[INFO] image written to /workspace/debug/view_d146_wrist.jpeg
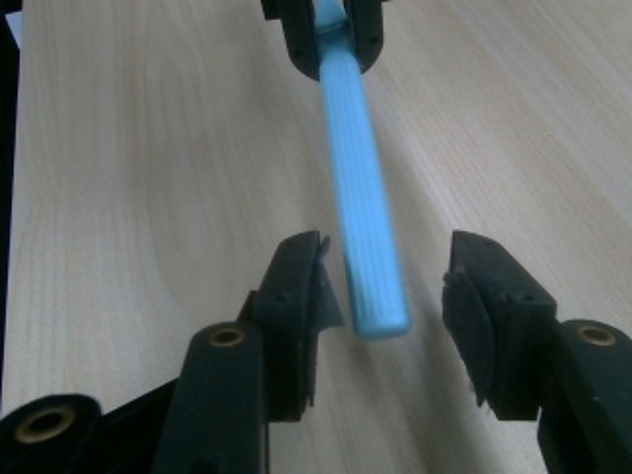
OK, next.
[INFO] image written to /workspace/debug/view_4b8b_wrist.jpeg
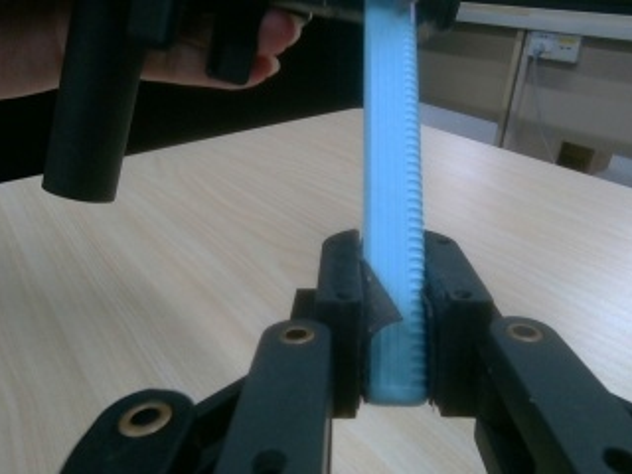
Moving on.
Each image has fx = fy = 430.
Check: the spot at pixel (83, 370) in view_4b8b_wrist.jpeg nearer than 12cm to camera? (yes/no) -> no
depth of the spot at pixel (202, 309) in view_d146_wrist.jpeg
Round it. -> Maybe 13cm.
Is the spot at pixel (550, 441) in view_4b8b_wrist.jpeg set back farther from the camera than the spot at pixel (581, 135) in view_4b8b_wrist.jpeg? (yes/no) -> no
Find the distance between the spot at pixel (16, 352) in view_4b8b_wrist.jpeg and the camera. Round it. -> Looks like 24cm.
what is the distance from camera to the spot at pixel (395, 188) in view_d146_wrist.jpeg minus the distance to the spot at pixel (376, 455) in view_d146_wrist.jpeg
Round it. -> By about 4cm.
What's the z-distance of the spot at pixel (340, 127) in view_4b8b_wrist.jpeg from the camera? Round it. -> 58cm, roughly.
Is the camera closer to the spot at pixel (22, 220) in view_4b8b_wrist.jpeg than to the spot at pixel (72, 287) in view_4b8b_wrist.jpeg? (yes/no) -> no
